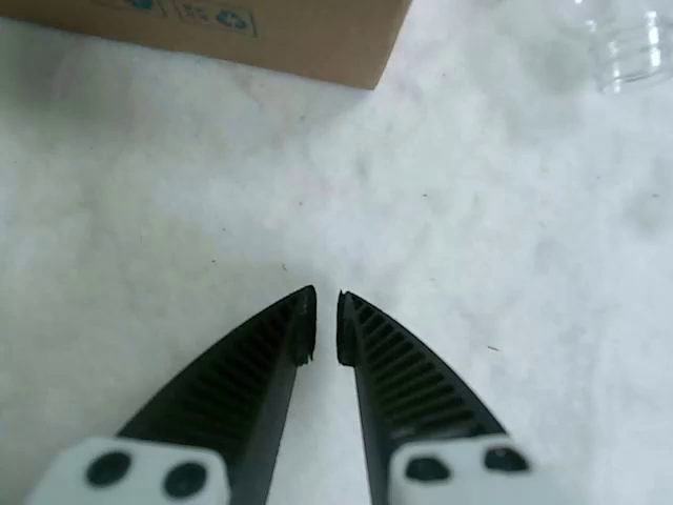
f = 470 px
<question>How far off is the point at column 529, row 157 from whoever took this picture?</question>
<answer>16.1 centimeters.</answer>
<question>Find the depth of the point at column 255, row 77.</question>
<answer>It's about 15.9 centimeters away.</answer>
<question>How far away does the point at column 360, row 97 sit from the point where this was shot?</question>
<answer>Roughly 16.0 centimeters.</answer>
<question>So how far away from us is the point at column 615, row 206 in this picture?</question>
<answer>Maybe 16.1 centimeters.</answer>
